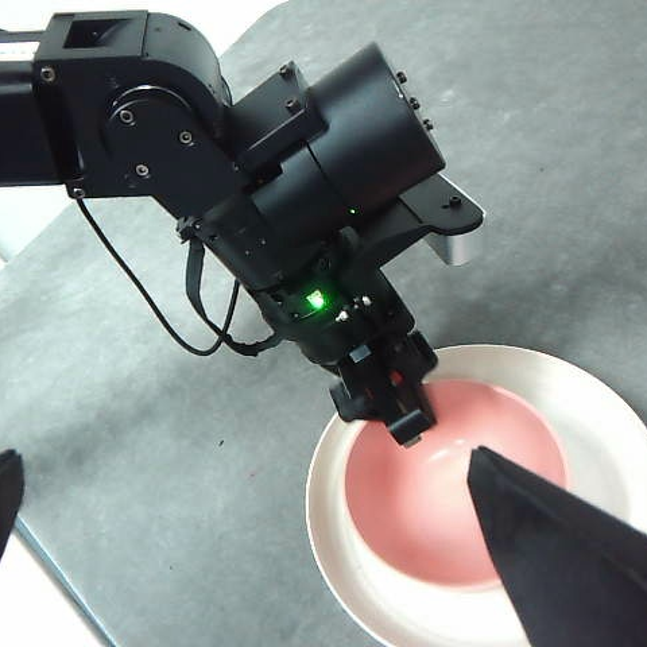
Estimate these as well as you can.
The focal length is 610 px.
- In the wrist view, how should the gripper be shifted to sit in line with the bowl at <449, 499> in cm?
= right 12.5, then down 16.5
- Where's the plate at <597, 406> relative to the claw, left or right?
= right
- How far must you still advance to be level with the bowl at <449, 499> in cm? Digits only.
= 20.4
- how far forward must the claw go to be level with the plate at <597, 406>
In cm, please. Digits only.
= 21.6
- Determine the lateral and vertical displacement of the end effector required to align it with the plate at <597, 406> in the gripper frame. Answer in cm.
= right 20.9, then down 10.6
